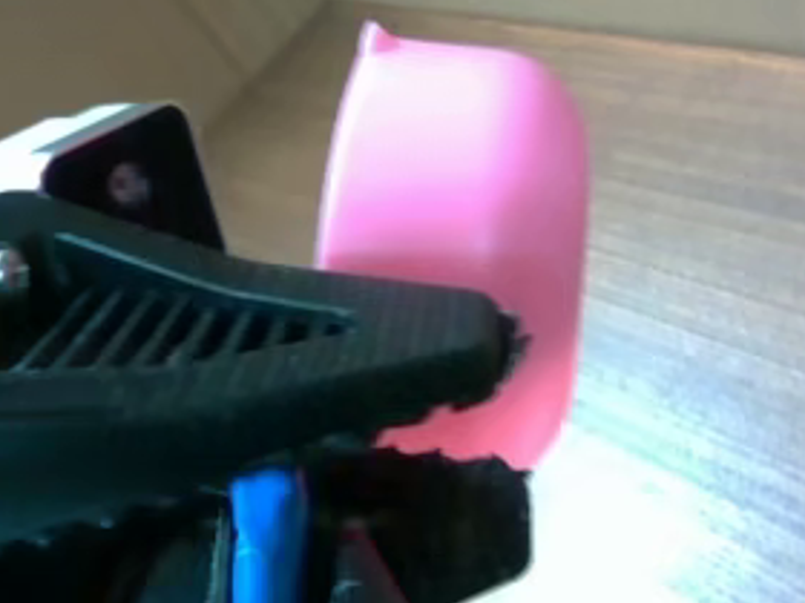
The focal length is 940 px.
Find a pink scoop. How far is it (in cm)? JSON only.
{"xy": [461, 159], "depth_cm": 11.4}
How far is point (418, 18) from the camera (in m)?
0.775
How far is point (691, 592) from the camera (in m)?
0.362
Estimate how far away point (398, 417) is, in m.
0.094
